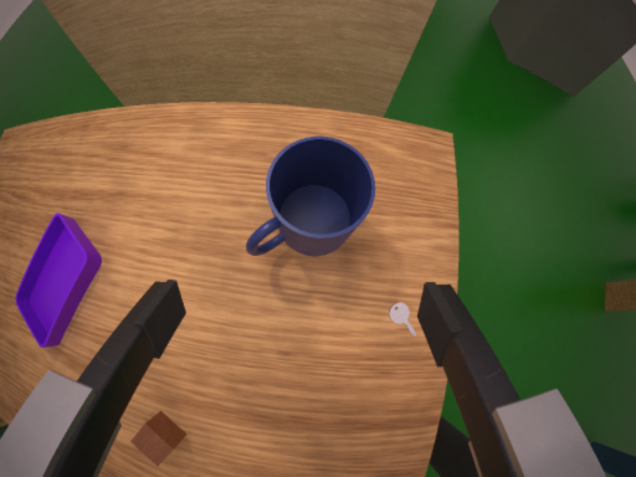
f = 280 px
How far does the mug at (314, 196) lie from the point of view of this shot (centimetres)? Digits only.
32.1
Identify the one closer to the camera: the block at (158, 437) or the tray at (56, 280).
block
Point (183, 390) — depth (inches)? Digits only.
10.8
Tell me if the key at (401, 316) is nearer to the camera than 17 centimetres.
no
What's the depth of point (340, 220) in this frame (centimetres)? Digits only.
31.8
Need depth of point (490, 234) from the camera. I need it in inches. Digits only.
38.8
